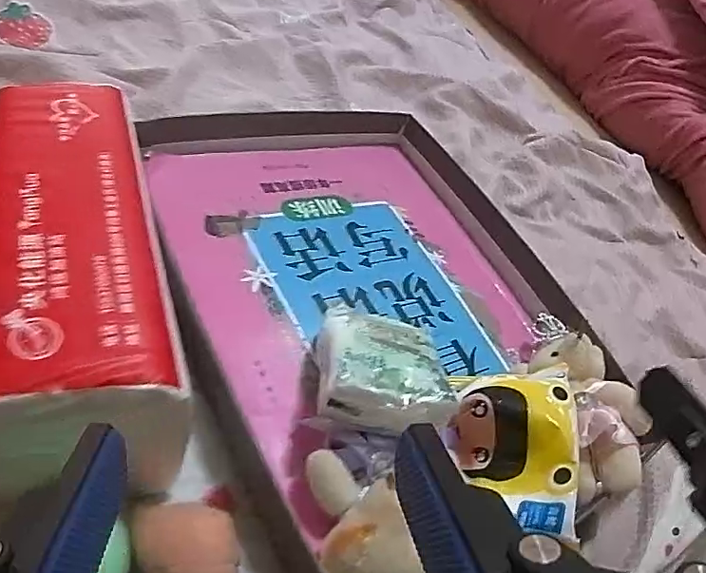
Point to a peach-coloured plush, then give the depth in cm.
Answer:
[190, 550], 18.6 cm
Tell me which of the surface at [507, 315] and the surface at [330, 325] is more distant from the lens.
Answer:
the surface at [507, 315]
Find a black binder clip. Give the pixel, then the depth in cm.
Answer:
no black binder clip visible
